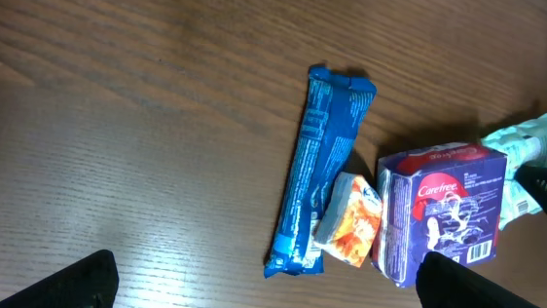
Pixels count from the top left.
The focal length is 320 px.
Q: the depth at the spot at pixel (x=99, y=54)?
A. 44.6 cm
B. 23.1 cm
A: B. 23.1 cm
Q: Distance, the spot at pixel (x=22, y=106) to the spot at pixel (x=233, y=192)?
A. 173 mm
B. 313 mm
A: A. 173 mm
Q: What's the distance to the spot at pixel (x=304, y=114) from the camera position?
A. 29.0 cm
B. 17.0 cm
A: A. 29.0 cm
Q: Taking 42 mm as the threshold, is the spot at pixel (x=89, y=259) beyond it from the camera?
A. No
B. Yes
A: B. Yes
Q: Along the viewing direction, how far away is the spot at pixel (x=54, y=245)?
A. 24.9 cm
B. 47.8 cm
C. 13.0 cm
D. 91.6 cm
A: A. 24.9 cm
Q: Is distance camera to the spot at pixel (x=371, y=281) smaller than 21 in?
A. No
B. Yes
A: B. Yes
